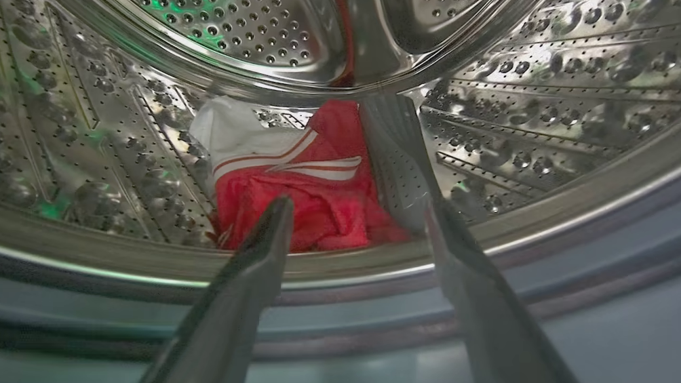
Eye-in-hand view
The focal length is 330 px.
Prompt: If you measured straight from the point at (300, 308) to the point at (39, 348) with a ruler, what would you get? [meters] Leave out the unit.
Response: 0.091

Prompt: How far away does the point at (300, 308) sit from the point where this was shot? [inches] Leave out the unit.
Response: 6.1

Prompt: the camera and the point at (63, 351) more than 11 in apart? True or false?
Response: false

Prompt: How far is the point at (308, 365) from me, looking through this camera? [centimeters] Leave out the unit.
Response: 13.7

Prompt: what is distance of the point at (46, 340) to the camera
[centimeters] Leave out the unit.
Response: 11.4

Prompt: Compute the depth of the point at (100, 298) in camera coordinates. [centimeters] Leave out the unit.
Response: 13.0

